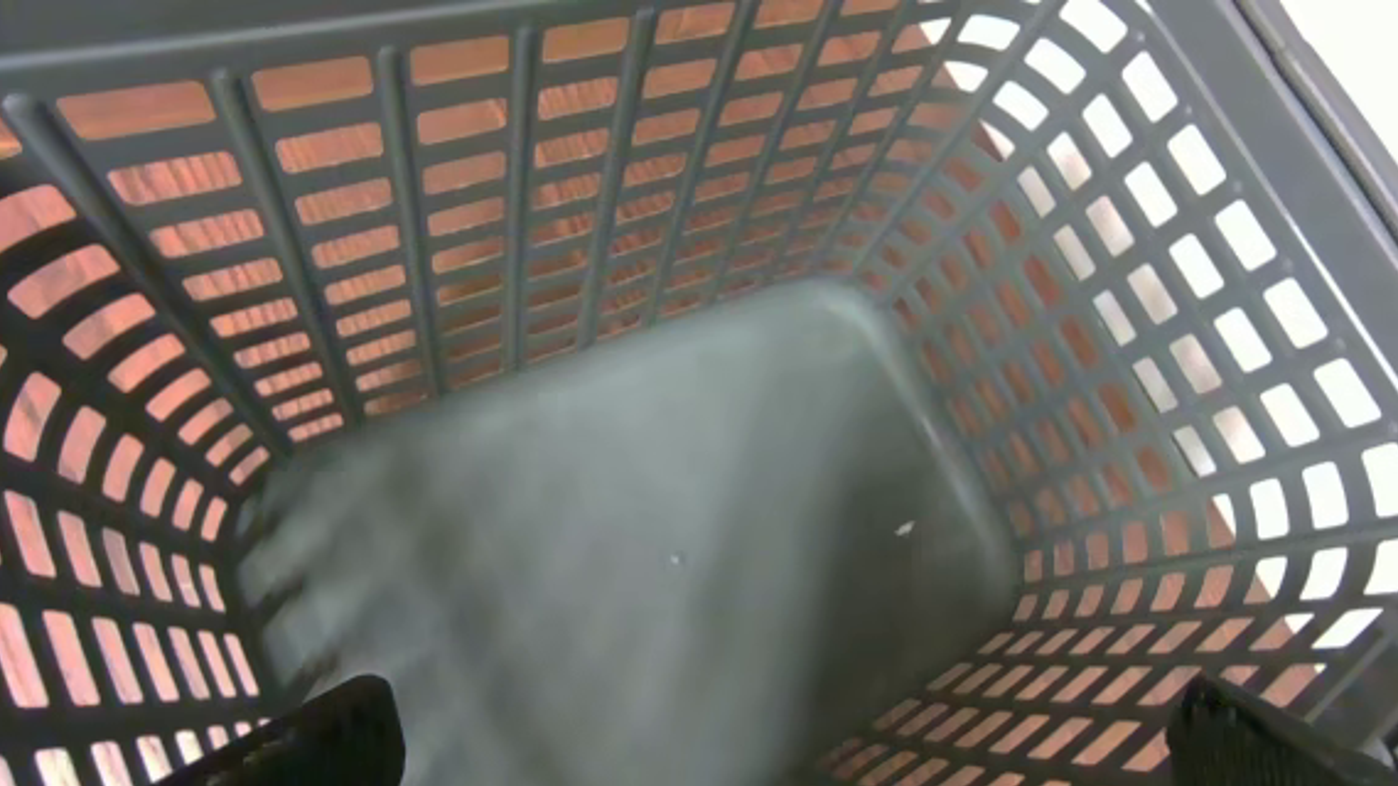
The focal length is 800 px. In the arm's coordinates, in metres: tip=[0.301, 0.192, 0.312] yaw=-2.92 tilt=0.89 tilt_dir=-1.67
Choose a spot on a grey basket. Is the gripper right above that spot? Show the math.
Grey basket: pixel (1212, 364)
Spot straight below the gripper: (529, 743)
Error right in the image ≈ 0.236 m
Error up in the image ≈ 0.148 m
Image right, in the arm's axes = (cos(yaw), sin(yaw)) = (cos(-2.92), sin(-2.92)) = (-0.976, -0.220)
Image up, in the arm's axes = (-sin(yaw), cos(yaw)) = (0.220, -0.976)
Move = error right × image right + error up × image up = 0.236 × (-0.976, -0.220) + 0.148 × (0.220, -0.976) = (-0.198, -0.196) m
Target = tip + move = (0.301, 0.192) + (-0.198, -0.196) = (0.103, -0.004) m
Distance to move = √((-0.198)² + (-0.196)²) = 0.279 m
Lined up (within 0.02 m)? 0.279 ≥ 0.02, so no
